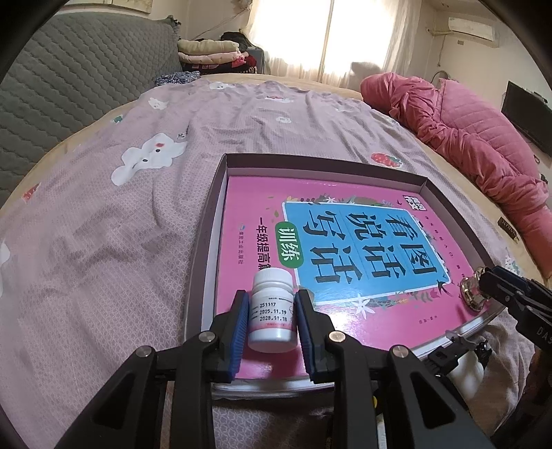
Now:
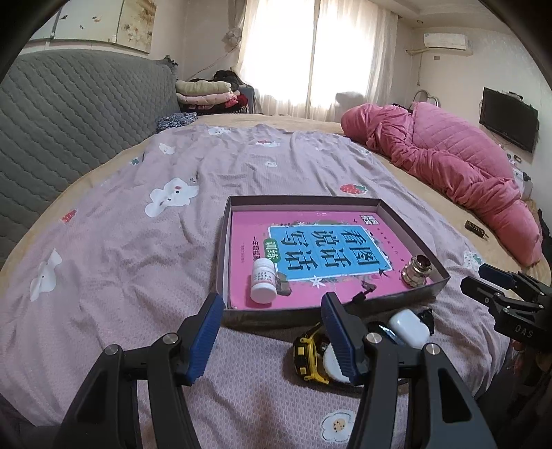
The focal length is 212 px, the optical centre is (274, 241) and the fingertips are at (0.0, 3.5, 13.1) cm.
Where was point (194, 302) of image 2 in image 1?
[155, 339]
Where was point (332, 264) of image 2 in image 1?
[382, 272]
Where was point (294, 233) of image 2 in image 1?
[322, 214]
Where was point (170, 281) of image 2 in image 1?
[127, 293]
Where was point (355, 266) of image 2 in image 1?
[411, 276]
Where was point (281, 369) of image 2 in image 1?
out of view
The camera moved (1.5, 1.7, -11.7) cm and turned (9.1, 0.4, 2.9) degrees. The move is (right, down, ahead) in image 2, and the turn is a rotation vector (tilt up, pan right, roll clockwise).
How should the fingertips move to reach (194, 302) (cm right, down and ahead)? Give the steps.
Match in image 1: (155, 339)
Lens distortion: too large to triangulate
Depth by eye ≈ 21.7 cm
Right of the camera ≈ -8.9 cm
Down from the camera ≈ 6.7 cm
From the fingertips = (right, down, depth) - fingertips = (-8.9, 6.7, 21.7) - (0.0, 3.5, 13.1) = (-8.9, 3.2, 8.6) cm
Between the fingers? no
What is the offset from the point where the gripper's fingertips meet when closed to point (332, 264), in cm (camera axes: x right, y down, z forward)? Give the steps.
Match in image 1: (382, 272)
Lens distortion: too large to triangulate
Depth by eye ≈ 27.7 cm
Right of the camera ≈ 7.9 cm
Down from the camera ≈ 3.0 cm
From the fingertips = (right, down, depth) - fingertips = (7.9, 3.0, 27.7) - (0.0, 3.5, 13.1) = (7.9, -0.5, 14.6) cm
Between the fingers? no
